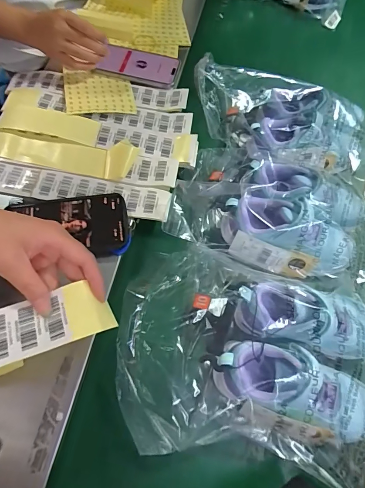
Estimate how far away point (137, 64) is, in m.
0.602
